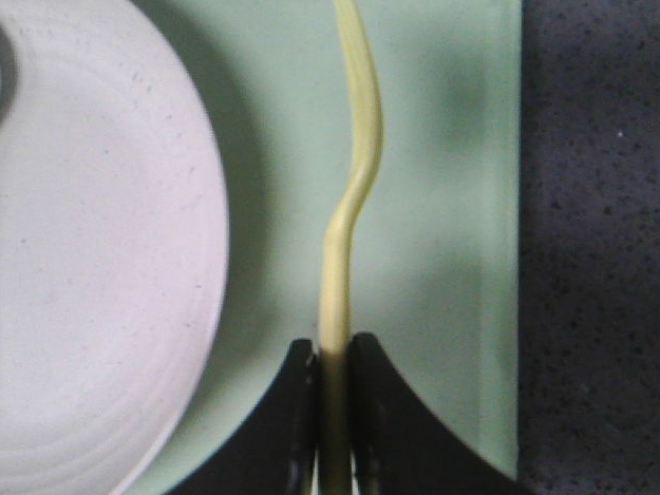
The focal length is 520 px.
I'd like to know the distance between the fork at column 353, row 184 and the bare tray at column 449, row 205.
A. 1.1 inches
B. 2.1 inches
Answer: B
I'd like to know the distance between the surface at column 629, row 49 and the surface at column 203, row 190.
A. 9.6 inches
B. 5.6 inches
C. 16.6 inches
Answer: B
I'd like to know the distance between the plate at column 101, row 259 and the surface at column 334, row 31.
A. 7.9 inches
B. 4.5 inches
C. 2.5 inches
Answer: B
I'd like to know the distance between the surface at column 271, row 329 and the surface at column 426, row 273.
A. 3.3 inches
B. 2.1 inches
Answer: B
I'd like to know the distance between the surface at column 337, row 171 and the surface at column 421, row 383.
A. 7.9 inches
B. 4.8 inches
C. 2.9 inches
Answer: C
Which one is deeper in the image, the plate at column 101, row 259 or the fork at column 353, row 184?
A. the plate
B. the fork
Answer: A
